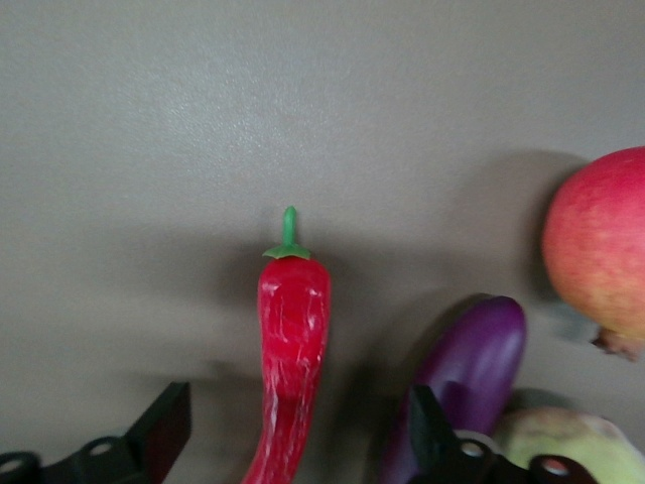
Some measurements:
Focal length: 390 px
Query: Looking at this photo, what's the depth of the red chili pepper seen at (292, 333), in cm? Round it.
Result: 16
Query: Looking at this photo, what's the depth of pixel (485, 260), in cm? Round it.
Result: 19
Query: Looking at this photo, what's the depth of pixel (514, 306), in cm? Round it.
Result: 17
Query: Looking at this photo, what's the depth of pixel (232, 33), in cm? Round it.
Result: 17
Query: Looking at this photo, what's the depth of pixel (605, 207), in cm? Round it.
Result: 13
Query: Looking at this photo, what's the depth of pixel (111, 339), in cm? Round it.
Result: 18
